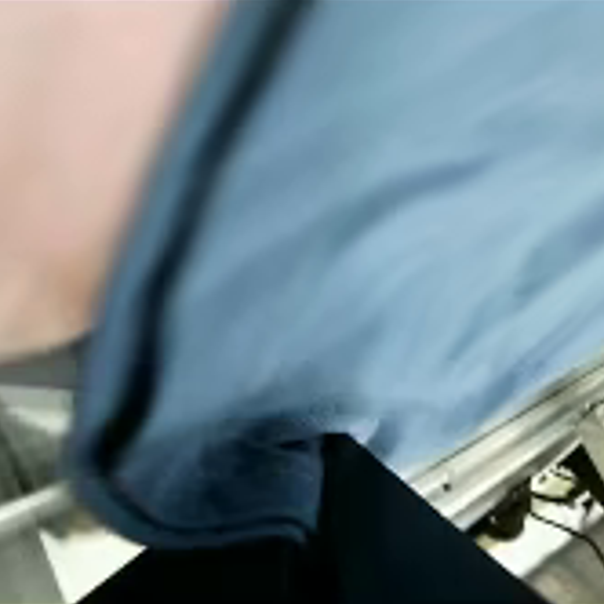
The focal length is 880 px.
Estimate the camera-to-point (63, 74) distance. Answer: 4.6 inches.
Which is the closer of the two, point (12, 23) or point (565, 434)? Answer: Point (12, 23).
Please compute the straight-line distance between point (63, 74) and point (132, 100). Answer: 0.5 inches.
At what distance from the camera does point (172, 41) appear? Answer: 4.8 inches.
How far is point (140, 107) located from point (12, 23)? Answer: 1.0 inches.
